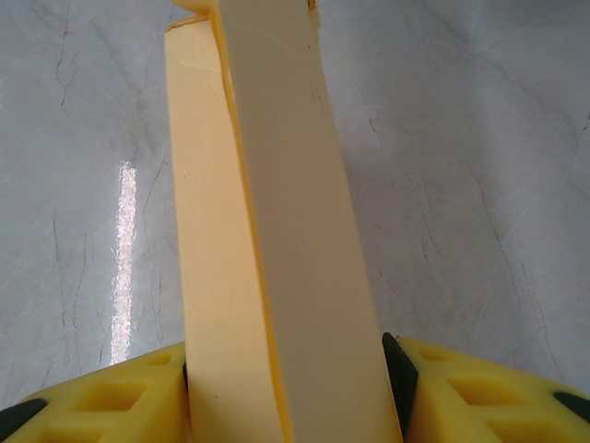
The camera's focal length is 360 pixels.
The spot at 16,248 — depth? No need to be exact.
Approximately 19 cm.
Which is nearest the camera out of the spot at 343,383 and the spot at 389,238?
The spot at 343,383.
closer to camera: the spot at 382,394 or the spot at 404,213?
The spot at 382,394.
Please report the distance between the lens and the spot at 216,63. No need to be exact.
Approximately 8 cm.
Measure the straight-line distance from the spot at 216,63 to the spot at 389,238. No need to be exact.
Approximately 13 cm.
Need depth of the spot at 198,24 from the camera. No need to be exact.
Approximately 9 cm.
